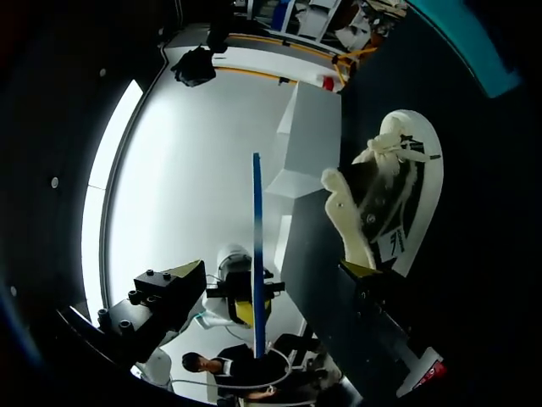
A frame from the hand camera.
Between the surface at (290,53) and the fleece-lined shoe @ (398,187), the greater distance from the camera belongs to the surface at (290,53).
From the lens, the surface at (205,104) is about 1.65 m away.
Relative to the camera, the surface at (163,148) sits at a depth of 1.57 m.
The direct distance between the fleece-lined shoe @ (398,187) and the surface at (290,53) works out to 2.25 m.
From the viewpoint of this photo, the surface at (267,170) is 1.68 m away.
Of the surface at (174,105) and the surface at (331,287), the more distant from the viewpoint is the surface at (174,105).
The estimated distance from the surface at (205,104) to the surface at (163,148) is 0.65 m.
